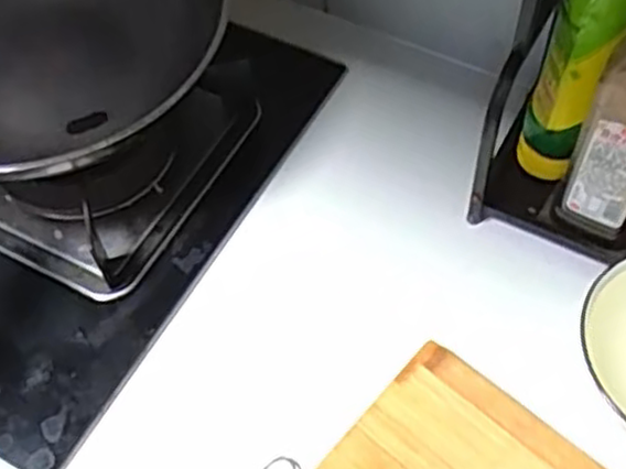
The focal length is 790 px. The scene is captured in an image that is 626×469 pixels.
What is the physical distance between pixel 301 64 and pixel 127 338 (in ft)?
0.996

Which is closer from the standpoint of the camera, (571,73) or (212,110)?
(571,73)

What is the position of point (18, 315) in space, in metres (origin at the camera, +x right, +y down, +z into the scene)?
(-0.228, 0.062, 0.628)

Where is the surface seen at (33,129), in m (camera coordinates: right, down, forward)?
(-0.228, -0.086, 0.650)

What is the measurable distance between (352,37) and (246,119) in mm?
147

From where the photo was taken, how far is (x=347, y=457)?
1.792 ft

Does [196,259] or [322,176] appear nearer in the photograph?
[196,259]

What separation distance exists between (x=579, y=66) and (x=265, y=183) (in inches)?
11.05

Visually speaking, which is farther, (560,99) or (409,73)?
(409,73)

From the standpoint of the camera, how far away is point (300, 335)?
72.9cm

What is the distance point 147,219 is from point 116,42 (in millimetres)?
155

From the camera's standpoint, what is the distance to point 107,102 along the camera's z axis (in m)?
0.653

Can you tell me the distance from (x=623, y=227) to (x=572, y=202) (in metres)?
0.045

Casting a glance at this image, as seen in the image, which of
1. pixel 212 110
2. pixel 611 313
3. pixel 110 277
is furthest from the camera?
pixel 212 110

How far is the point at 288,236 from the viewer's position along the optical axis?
0.713 m

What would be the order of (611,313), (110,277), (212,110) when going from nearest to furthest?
(611,313) → (110,277) → (212,110)

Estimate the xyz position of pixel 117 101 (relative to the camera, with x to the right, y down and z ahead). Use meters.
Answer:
(-0.161, -0.110, 0.654)

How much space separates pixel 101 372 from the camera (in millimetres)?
595

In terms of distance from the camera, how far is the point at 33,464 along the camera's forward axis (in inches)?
22.19

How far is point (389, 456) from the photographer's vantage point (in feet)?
1.788

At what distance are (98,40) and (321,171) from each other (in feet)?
0.733

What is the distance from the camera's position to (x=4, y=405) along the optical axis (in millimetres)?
585

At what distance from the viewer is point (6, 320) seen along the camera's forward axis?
627 mm
